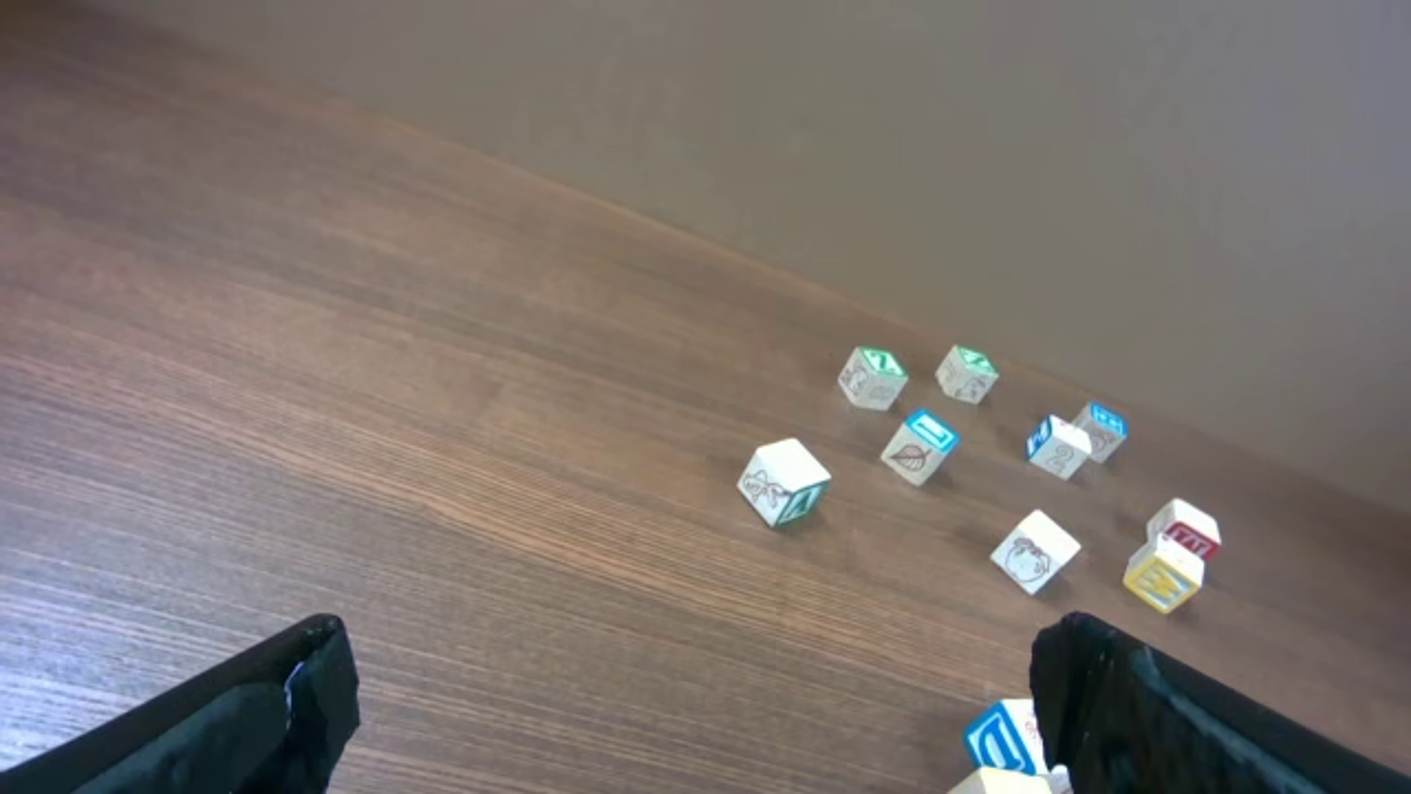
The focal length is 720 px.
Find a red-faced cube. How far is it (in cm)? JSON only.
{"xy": [1182, 521], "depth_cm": 46.8}
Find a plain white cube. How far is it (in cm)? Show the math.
Pixel: (1041, 548)
Edge pixels: (1013, 576), (1059, 526)
Span in pixels = √((1059 − 1013)² + (576 − 526)²) = 68 px
Real span ≈ 3.8 cm
Depth = focal length × real span / span in pixels = 720 × 3.8 / 68 = 40.2 cm
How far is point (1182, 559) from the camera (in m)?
0.429
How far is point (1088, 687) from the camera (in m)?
0.086
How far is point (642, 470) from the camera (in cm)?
36.3
